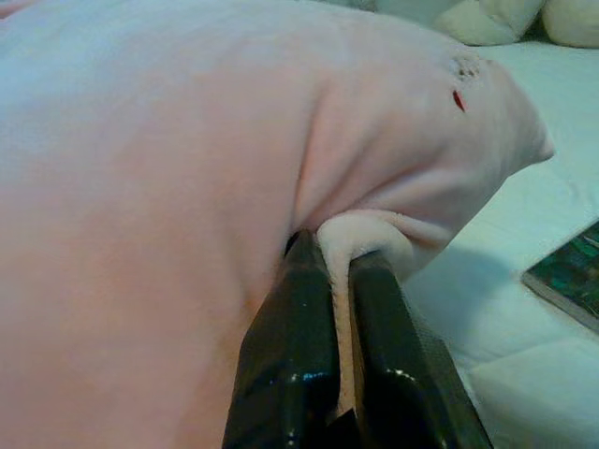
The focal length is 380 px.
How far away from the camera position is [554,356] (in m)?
0.299

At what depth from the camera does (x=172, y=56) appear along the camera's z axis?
0.115 meters

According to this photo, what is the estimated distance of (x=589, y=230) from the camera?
0.398m

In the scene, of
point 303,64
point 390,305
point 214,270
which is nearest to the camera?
point 390,305

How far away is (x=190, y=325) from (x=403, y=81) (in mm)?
97

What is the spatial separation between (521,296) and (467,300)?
47 millimetres

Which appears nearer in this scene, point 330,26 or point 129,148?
point 129,148

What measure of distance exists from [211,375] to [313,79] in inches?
3.29

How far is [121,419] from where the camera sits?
79 millimetres

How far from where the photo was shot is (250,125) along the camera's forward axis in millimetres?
100

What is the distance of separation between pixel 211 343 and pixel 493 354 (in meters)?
0.296

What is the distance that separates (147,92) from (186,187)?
0.109 feet

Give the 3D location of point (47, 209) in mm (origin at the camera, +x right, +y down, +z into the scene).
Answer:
(-60, -3, 90)

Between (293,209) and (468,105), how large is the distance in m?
0.082

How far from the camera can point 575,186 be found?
1.577 feet

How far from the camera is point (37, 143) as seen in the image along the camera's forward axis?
99 mm

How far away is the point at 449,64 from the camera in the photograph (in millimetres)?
144

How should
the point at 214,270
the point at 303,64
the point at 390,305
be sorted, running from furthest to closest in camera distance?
1. the point at 303,64
2. the point at 214,270
3. the point at 390,305

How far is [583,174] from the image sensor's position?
50.4 cm

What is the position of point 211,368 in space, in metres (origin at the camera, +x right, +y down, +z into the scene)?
(-0.019, 0.033, 0.084)

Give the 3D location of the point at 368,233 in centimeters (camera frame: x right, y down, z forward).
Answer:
(1.8, 0.3, 9.6)

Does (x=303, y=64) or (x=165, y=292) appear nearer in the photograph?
(x=165, y=292)
